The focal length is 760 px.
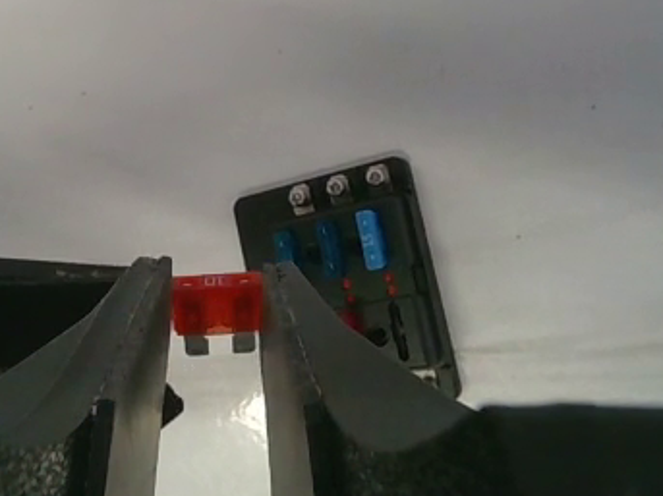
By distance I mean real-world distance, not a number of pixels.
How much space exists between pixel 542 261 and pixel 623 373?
0.132 ft

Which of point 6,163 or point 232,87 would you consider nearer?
point 232,87

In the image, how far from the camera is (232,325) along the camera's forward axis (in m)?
0.141

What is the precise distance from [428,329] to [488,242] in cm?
3.6

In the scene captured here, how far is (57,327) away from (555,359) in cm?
15.9

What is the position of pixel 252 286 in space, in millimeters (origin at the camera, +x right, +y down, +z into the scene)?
(-15, 7, 141)

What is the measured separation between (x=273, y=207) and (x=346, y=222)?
0.039 metres

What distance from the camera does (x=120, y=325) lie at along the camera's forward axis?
0.336 feet

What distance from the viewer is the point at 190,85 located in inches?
11.89

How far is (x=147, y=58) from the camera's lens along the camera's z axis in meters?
0.310

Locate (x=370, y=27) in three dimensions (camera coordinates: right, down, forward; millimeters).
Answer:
(14, -79, 271)

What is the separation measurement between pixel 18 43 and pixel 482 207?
9.06 inches

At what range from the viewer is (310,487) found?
70mm

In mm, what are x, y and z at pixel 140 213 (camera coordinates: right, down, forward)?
(-81, -15, 315)

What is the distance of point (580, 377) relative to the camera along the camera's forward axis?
25.1cm

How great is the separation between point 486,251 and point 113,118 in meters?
0.166

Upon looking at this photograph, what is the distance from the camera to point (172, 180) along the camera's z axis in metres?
0.308

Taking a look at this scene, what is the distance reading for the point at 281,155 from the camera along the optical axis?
28.7cm

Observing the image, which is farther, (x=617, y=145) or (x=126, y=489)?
(x=617, y=145)

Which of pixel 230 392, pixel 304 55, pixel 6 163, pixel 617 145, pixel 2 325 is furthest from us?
pixel 6 163

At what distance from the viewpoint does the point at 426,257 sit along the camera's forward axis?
0.863ft

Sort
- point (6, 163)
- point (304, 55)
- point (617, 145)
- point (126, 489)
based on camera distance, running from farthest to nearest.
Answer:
1. point (6, 163)
2. point (304, 55)
3. point (617, 145)
4. point (126, 489)

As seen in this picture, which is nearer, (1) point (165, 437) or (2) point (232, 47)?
(2) point (232, 47)
